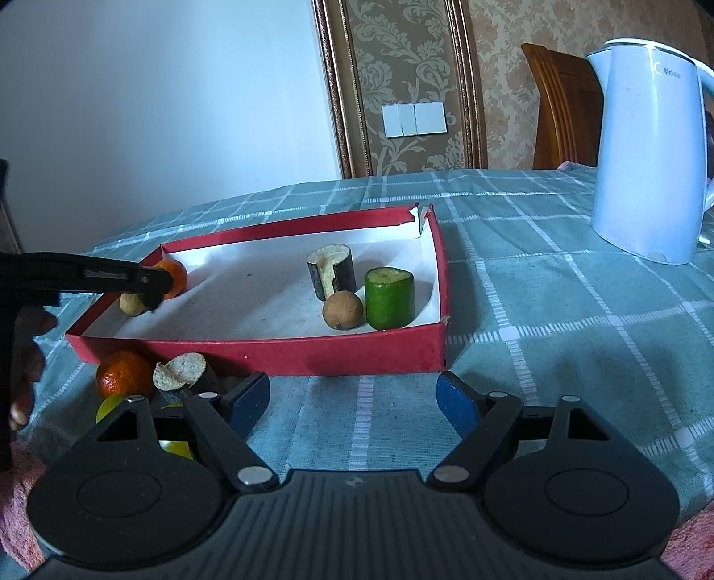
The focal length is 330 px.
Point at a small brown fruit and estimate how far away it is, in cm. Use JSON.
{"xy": [343, 312], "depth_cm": 21.6}
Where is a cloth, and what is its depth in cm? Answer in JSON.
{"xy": [554, 312], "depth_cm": 20.9}
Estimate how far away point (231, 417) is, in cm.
9.4
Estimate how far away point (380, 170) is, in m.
0.852
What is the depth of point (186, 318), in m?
0.272
